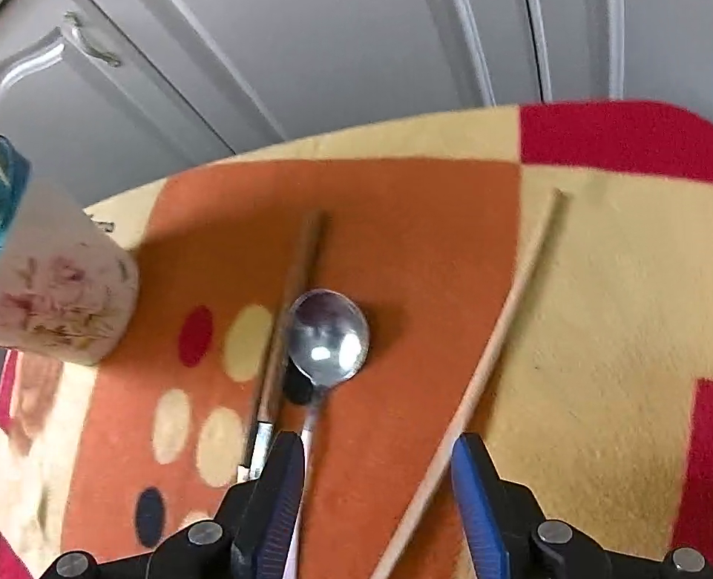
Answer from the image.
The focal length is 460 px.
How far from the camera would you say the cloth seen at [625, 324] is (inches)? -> 6.4 inches
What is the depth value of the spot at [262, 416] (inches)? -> 7.9 inches
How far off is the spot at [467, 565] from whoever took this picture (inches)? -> 5.8 inches
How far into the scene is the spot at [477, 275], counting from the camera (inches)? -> 7.8 inches
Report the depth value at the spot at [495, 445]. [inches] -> 6.5 inches
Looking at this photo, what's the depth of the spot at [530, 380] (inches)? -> 6.7 inches
